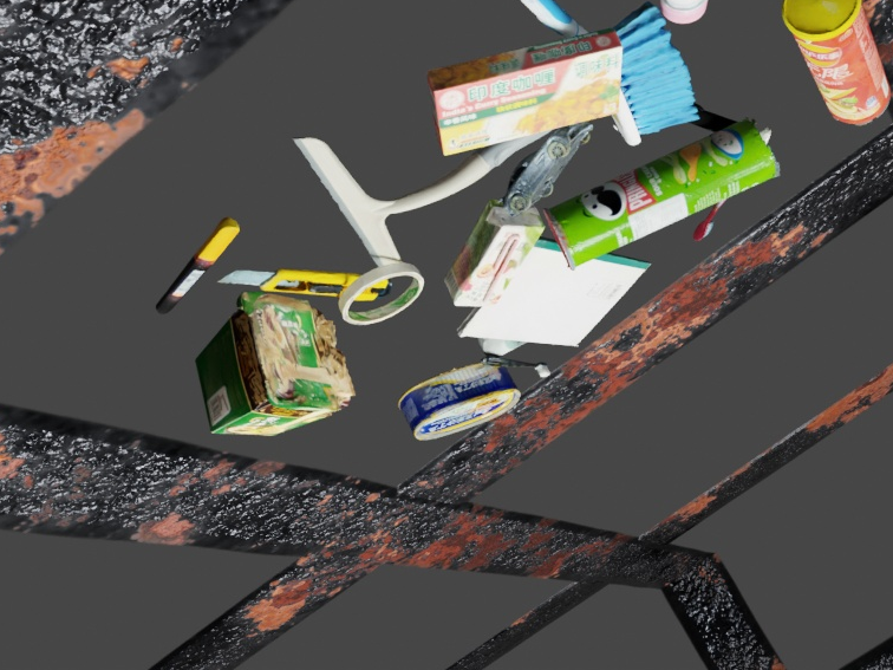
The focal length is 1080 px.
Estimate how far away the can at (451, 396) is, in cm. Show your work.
Edges: (406, 421), (513, 380)
Real size across the line of sight ≈ 14.0 cm
Size in the image = √((513 − 406)² + (421 − 380)²) = 115 px
Distance from the camera = focal length × real size ÷ size in the image = 1080 × 14.0 ÷ 115 = 131.5 cm
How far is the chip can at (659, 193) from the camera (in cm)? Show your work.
Edges: (541, 236), (770, 132)
Real size across the line of sight ≈ 25.9 cm
Size in the image = √((770 − 541)² + (236 − 132)²) = 252 px
Distance from the camera = focal length × real size ÷ size in the image = 1080 × 25.9 ÷ 252 = 111.0 cm
